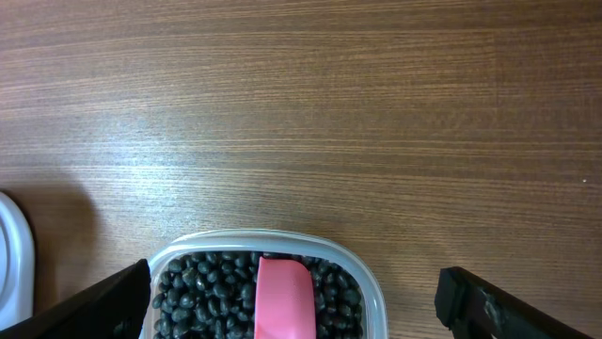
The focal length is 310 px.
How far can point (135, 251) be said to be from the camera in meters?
0.29

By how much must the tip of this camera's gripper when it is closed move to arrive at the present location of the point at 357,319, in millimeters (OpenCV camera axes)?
(40, 66, 109)

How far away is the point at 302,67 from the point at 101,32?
22.6 cm

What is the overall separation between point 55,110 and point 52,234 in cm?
13.1

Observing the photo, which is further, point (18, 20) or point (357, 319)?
point (18, 20)

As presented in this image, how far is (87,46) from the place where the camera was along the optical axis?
0.32m

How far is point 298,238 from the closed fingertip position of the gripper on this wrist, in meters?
0.09

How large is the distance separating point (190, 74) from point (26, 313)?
28.0 centimetres

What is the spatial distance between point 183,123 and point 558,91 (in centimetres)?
30.8

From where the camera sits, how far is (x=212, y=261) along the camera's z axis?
20.3cm

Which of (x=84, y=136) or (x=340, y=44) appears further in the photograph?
(x=84, y=136)

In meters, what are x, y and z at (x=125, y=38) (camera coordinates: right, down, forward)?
(-0.178, -0.135, 0.312)

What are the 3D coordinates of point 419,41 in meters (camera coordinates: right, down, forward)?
(0.100, -0.104, 0.248)

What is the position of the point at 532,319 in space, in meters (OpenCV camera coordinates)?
(0.049, 0.031, 0.063)

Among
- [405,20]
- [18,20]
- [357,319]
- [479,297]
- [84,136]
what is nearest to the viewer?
[479,297]

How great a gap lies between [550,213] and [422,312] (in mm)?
117

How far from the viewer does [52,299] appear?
0.993 ft

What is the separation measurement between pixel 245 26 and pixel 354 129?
0.14 m

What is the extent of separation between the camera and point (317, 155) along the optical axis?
0.846 feet

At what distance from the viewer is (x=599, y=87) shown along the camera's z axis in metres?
0.22

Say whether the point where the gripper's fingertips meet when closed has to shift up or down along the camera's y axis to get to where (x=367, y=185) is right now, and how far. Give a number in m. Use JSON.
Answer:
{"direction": "up", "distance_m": 0.021}

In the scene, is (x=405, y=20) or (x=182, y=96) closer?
(x=405, y=20)

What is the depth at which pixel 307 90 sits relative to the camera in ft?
0.87

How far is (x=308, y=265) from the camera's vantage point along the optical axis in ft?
0.68

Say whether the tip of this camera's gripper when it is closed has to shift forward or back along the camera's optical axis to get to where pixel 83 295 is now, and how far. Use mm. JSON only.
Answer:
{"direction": "back", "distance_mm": 25}

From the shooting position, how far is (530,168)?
22.3 cm

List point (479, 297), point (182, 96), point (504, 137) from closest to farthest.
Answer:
point (479, 297)
point (504, 137)
point (182, 96)
